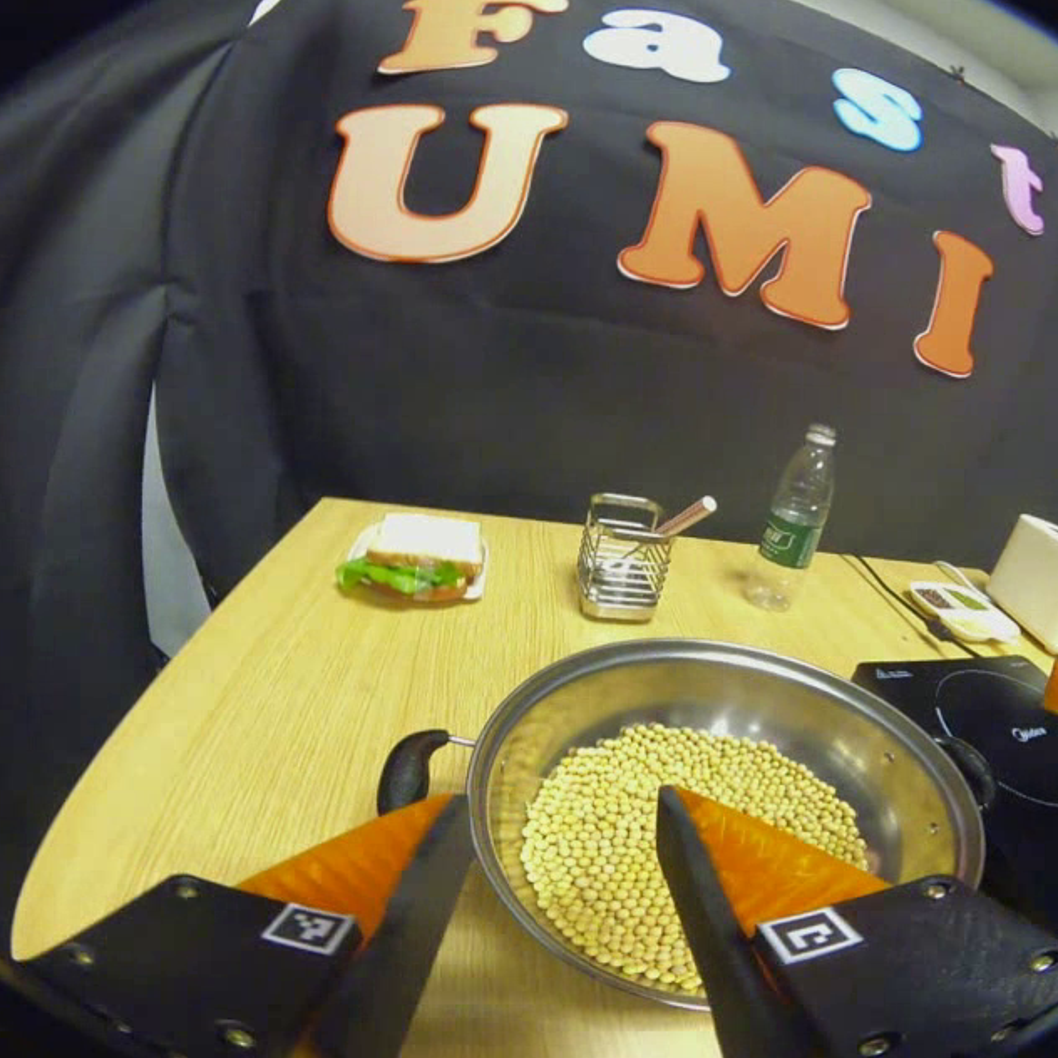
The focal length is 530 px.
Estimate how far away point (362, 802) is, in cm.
24.5
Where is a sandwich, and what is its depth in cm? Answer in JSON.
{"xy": [424, 554], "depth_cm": 44.5}
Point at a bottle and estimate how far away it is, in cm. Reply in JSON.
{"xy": [789, 541], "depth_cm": 52.4}
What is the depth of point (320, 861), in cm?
9.3
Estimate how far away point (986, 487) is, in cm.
78.0
